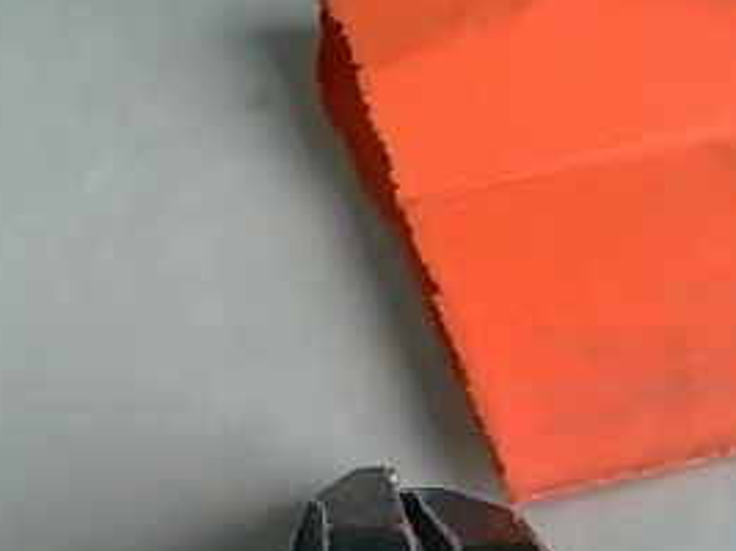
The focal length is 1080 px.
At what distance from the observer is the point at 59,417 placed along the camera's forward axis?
110 millimetres

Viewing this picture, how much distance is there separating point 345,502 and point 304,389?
2.8 cm

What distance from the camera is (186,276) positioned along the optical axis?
12.2cm

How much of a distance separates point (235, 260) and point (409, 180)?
22mm

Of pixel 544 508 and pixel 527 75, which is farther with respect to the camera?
pixel 527 75

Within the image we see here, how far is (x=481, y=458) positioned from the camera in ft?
0.353

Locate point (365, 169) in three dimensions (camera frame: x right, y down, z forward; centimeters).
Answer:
(0.0, -1.3, 13.2)

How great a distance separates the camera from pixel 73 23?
0.482ft

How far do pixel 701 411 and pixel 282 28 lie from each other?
75mm

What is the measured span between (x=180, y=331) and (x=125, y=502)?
0.021 m

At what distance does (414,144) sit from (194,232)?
0.028 m

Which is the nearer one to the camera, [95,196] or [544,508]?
[544,508]

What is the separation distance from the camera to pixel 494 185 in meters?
0.127

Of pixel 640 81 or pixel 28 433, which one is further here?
pixel 640 81

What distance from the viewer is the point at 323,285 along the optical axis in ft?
0.399

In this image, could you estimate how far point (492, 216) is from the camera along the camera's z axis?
0.124 meters

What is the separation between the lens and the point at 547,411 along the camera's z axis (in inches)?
4.29

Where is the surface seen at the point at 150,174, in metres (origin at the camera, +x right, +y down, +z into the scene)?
(-0.026, -0.012, 0.131)

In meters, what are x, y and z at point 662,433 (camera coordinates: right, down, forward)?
(0.030, 0.016, 0.108)

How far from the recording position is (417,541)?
0.260 ft
